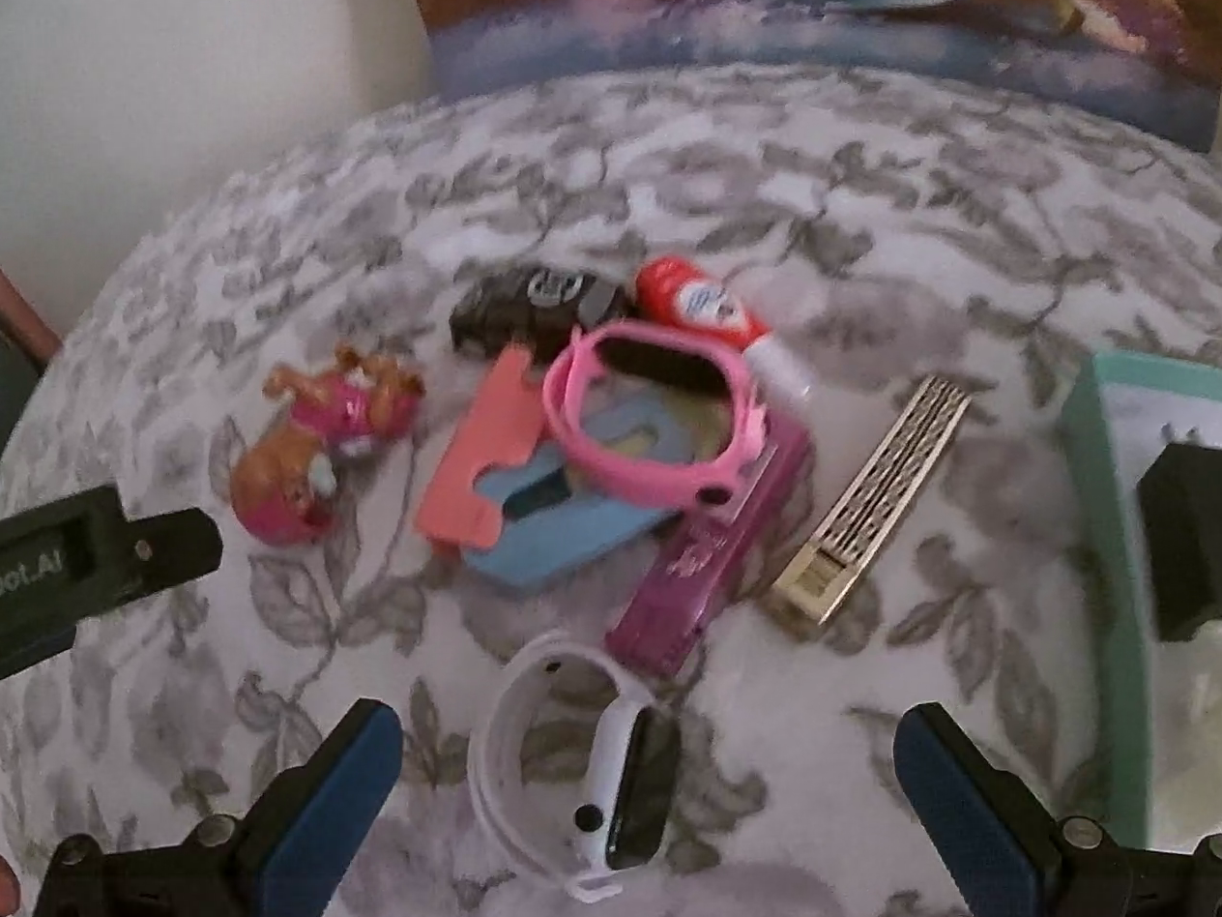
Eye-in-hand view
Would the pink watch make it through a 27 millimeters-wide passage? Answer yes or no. no
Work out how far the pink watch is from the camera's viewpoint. 163 millimeters
